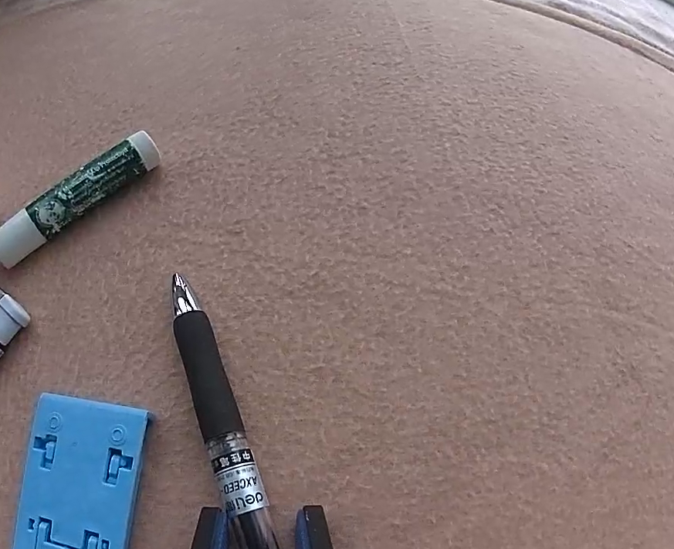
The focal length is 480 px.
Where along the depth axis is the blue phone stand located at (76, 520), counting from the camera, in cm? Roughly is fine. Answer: roughly 10 centimeters
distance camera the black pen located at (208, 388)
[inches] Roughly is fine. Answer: roughly 5 inches
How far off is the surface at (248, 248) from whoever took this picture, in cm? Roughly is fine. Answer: roughly 16 centimeters
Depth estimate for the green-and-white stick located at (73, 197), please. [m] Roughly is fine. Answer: roughly 0.15 meters
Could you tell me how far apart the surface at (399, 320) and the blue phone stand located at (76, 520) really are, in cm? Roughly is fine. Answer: roughly 11 centimeters
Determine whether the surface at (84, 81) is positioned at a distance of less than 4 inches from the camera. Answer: no
